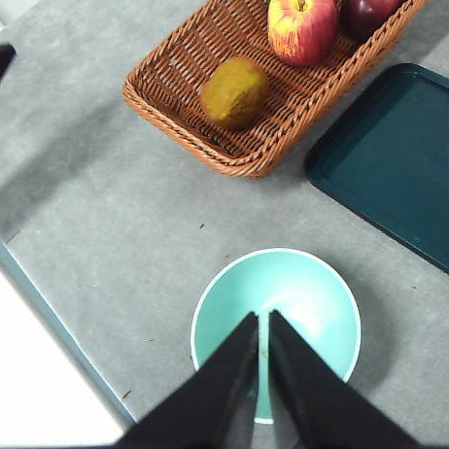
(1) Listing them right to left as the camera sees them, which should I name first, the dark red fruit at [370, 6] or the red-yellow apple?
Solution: the dark red fruit
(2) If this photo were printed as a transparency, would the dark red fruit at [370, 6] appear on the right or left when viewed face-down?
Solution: left
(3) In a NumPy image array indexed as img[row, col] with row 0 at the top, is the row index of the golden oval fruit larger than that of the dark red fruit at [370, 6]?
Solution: yes
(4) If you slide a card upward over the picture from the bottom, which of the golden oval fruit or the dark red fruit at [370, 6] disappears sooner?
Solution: the golden oval fruit
